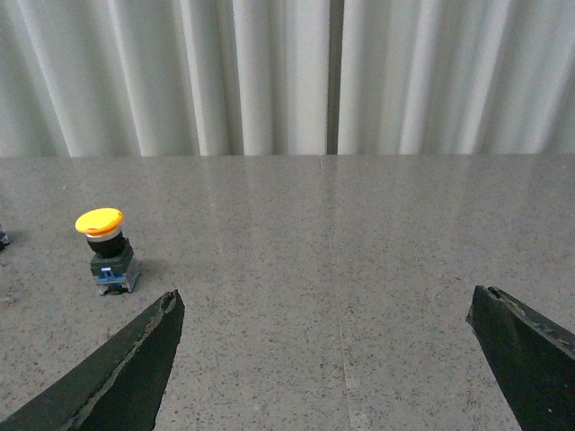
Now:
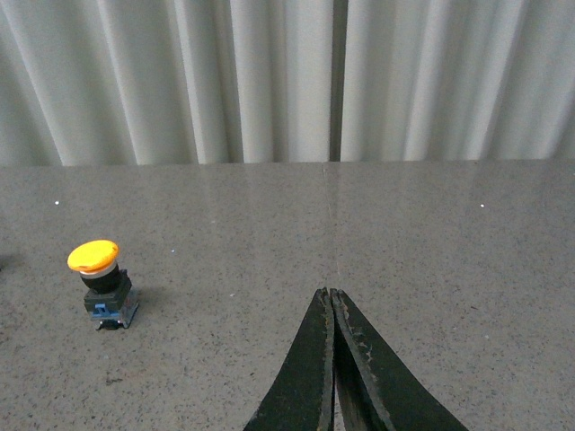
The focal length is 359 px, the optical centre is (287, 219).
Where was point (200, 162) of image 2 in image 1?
[202, 154]
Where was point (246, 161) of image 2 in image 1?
[246, 153]
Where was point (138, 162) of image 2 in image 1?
[143, 154]
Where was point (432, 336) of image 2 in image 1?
[417, 302]
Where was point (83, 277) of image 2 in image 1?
[90, 241]
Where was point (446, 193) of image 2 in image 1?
[437, 182]
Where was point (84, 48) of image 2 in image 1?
[94, 45]
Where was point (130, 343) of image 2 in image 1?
[130, 305]
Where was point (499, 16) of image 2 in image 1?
[488, 16]
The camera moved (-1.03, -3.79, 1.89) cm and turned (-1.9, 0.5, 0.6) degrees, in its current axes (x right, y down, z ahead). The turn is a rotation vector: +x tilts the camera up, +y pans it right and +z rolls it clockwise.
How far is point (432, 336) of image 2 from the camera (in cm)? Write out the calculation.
In image 1: (417, 302)
Lens distortion: small
With the camera's turn undone = (417, 302) rotated by (1.9, -0.5, -0.6) degrees = (413, 288)
Shift in y = 288 - 336 = -48 px
Pixels from centre = 288 - 219 = 69 px
Depth = (focal length * move down - pixels from centre * move ahead) / shift = (359 * (-3.79) - 69 * 1.89) / (-48) = (-1360.61 - 130.41) / (-48) = -1491.02 / (-48) = 31.1 cm
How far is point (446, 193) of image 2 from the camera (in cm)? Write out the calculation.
In image 1: (437, 182)
Lens distortion: small
With the camera's turn undone = (437, 182) rotated by (1.9, -0.5, -0.6) degrees = (433, 169)
Shift in y = 169 - 193 = -24 px
Pixels from centre = 169 - 219 = -50 px
Depth = (focal length * move down - pixels from centre * move ahead) / shift = (359 * (-3.79) - (-50) * 1.89) / (-24) = (-1360.61 - (-94.5)) / (-24) = -1266.11 / (-24) = 52.8 cm
